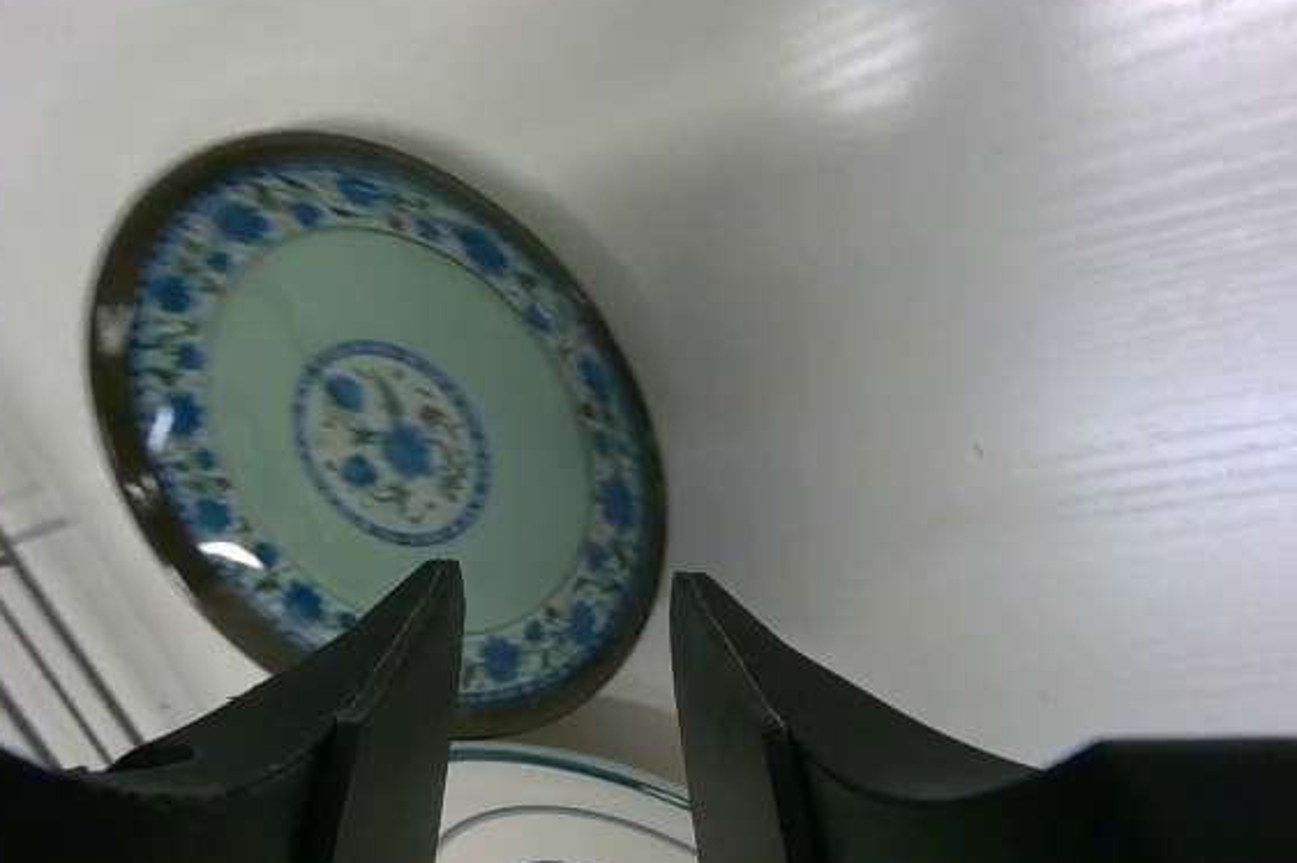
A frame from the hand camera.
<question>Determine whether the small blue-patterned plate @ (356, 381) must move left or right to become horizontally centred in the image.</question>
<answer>right</answer>
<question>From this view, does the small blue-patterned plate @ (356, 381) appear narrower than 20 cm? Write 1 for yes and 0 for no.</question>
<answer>1</answer>
